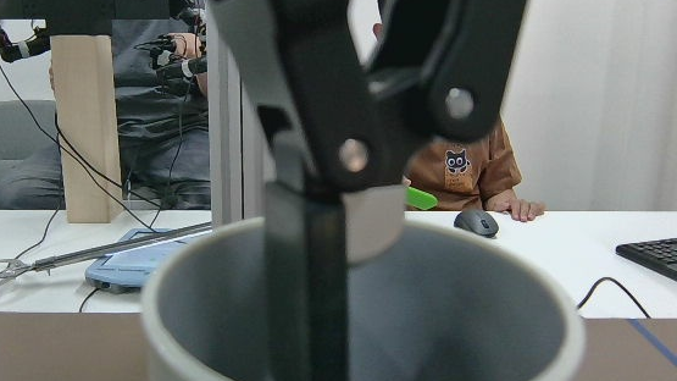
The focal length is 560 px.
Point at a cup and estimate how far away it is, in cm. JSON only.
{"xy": [466, 340], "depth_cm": 13.9}
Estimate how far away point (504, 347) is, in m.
0.128
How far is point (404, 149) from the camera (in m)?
0.098
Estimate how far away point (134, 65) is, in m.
1.578
